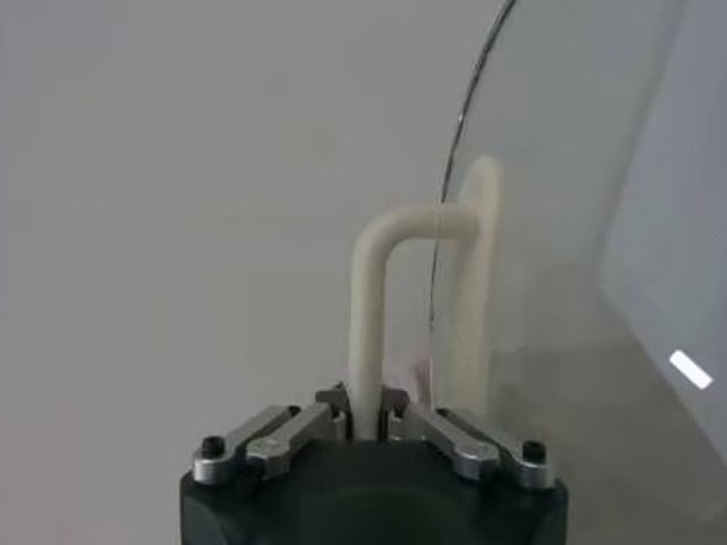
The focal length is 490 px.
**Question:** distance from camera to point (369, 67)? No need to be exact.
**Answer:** ~45 centimetres.

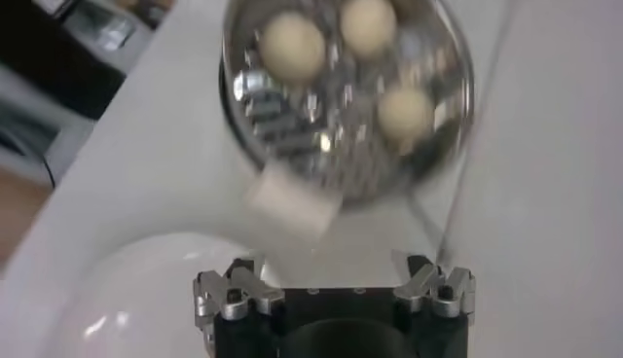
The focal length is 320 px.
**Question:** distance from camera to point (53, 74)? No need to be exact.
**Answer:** ~79 centimetres.

